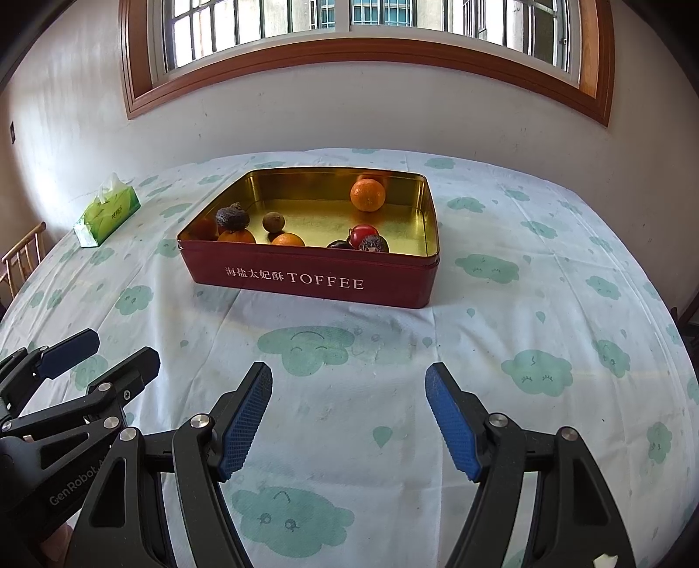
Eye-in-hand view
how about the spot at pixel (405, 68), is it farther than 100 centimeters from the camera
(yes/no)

no

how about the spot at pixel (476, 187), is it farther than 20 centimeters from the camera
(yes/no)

yes

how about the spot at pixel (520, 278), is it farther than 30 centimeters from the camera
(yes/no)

no

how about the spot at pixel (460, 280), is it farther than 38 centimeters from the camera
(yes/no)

no

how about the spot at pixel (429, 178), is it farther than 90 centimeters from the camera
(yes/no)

no

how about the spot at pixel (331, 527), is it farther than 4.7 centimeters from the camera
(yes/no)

yes

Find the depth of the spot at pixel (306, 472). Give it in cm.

roughly 12.9 centimeters

